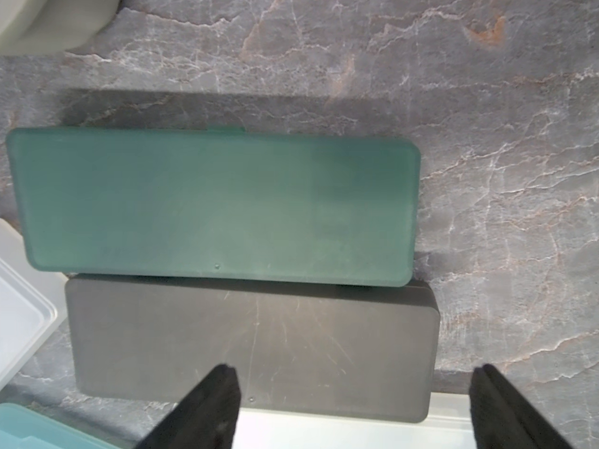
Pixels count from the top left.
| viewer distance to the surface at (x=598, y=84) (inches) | 5.3 |
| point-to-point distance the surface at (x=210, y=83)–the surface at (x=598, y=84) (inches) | 7.8 |
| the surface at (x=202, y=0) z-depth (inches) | 6.3 |
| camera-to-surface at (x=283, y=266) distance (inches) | 6.3 |
